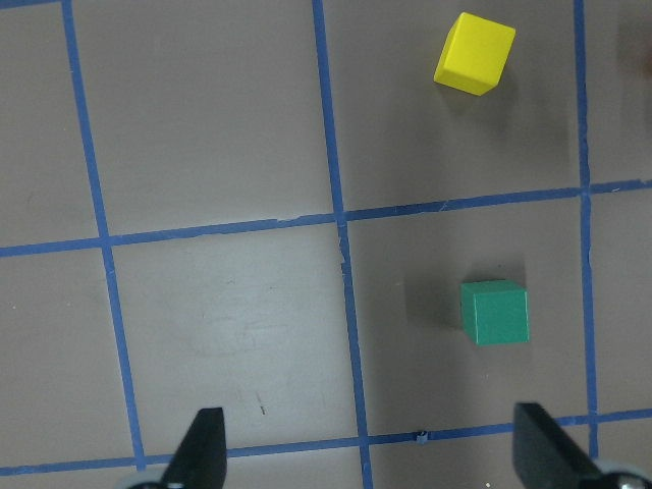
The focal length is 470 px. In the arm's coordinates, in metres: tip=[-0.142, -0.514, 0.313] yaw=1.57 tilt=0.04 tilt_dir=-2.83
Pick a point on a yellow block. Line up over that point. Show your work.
Yellow block: pixel (479, 43)
Where the gripper would land: (347, 279)
Gap right in the picture ≈ 0.114 m
Gap up in the picture ≈ 0.207 m
Picture right, in the arm's axes = (cos(yaw), sin(yaw)) = (cos(1.57), sin(1.57)) = (0.001, 1.000)
Picture up, in the arm's axes = (-sin(yaw), cos(yaw)) = (-1.000, 0.001)
Move = gap right · picture right + gap up · picture up = 0.114 · (0.001, 1.000) + 0.207 · (-1.000, 0.001) = (-0.207, 0.114) m
Goal = tip + move = (-0.142, -0.514) + (-0.207, 0.114) = (-0.349, -0.400) m
Length of the move = √((-0.207)² + 0.114²) = 0.236 m
Already lined up (within 0.02 m)? 0.236 ≥ 0.02, so no
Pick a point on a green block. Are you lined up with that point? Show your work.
Green block: pixel (494, 306)
Where the gripper would land: (347, 279)
Gap right in the picture ≈ 0.131 m
Gap up in the picture ≈ -0.019 m
Picture right, in the arm's axes = (cos(yaw), sin(yaw)) = (cos(1.57), sin(1.57)) = (0.001, 1.000)
Picture up, in the arm's axes = (-sin(yaw), cos(yaw)) = (-1.000, 0.001)
Move = gap right · picture right + gap up · picture up = 0.131 · (0.001, 1.000) + (-0.019) · (-1.000, 0.001) = (0.019, 0.131) m
Goal = tip + move = (-0.142, -0.514) + (0.019, 0.131) = (-0.123, -0.383) m
Length of the move = √(0.019² + 0.131²) = 0.132 m
Lined up (within 0.02 m)? 0.132 ≥ 0.02, so no
